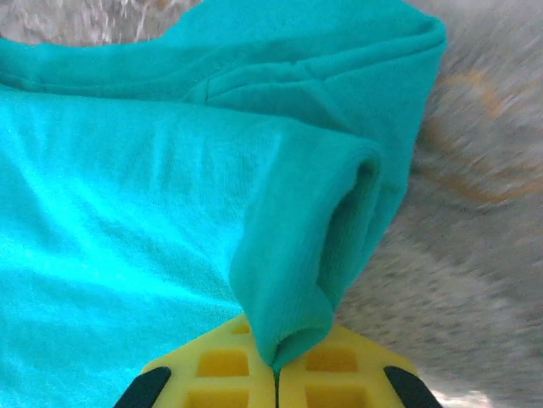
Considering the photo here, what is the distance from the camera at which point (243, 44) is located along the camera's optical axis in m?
0.101

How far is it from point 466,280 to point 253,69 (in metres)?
0.082

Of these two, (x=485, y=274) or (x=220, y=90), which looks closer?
(x=485, y=274)

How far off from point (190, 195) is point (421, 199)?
0.064 meters

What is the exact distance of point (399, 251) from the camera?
0.090 m

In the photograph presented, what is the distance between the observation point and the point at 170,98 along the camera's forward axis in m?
0.114

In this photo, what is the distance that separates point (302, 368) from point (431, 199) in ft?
0.173

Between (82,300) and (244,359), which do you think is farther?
(82,300)

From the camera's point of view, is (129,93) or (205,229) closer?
(205,229)

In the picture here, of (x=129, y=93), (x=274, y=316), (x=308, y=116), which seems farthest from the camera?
(x=129, y=93)

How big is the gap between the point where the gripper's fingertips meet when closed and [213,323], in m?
0.025

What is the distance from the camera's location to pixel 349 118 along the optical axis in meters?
0.088

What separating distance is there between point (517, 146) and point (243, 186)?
0.217ft

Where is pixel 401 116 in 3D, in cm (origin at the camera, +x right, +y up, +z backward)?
(3.3, 2.2, -8.4)

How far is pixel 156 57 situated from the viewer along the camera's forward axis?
0.116m

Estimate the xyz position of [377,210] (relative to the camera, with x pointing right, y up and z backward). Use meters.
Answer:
(0.028, -0.002, -0.087)

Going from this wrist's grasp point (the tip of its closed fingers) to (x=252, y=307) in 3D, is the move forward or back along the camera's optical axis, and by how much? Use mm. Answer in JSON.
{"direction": "back", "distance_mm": 18}

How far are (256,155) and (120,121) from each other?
0.179 feet

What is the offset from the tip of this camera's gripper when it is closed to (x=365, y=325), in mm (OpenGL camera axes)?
(26, 0, -3)

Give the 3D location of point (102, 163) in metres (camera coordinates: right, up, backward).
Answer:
(-0.057, 0.014, -0.111)

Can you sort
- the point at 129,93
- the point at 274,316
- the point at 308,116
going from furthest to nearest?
the point at 129,93 > the point at 308,116 > the point at 274,316

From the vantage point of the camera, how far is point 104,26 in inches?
5.14

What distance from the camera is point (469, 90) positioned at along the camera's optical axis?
0.258 feet

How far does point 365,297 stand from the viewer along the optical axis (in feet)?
0.313

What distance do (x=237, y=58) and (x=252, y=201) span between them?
0.048 meters

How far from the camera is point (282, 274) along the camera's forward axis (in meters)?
0.071

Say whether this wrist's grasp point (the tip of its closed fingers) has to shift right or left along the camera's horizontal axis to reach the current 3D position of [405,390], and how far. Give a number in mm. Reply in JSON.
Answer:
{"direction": "right", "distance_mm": 21}
